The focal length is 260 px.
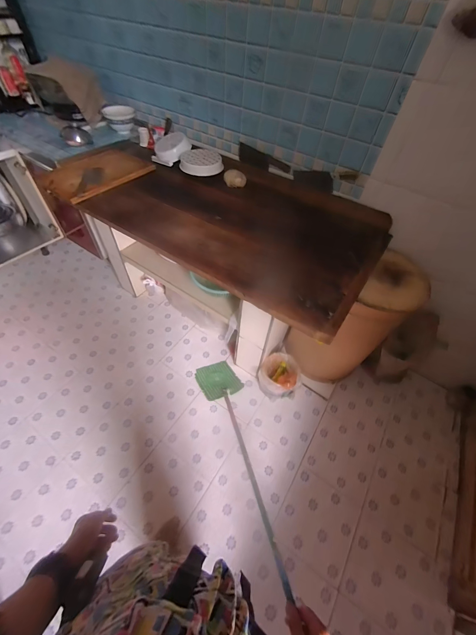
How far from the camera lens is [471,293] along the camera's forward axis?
1.203 meters

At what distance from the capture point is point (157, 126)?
1466 millimetres

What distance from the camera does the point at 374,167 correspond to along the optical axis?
99.4cm

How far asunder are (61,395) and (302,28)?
179.8 cm

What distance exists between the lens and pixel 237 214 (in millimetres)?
1057

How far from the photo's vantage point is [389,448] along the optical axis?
122.1 centimetres

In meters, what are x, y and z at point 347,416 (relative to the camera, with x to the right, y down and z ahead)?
(0.556, 0.501, 1.299)

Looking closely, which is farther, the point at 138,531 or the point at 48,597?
the point at 138,531

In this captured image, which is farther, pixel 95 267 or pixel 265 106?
pixel 95 267

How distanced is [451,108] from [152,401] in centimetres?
161.1

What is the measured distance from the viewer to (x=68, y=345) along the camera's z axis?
1.431m

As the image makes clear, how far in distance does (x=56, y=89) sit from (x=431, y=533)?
269.2 cm

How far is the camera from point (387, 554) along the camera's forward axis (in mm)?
981

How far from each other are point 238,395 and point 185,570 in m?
0.977

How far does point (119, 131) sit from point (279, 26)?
38.98 inches

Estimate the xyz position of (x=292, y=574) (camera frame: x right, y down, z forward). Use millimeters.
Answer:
(200, 944, 940)

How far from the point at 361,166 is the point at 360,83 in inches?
10.10

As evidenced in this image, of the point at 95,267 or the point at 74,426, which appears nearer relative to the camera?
the point at 74,426

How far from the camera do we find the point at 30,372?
1330mm

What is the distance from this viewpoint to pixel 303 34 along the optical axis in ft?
2.917

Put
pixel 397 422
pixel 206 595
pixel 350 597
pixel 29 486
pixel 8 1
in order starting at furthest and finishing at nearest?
pixel 8 1, pixel 397 422, pixel 29 486, pixel 350 597, pixel 206 595

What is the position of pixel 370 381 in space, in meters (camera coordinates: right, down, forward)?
(0.729, 0.351, 1.413)

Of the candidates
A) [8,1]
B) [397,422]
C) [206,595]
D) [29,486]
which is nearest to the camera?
[206,595]
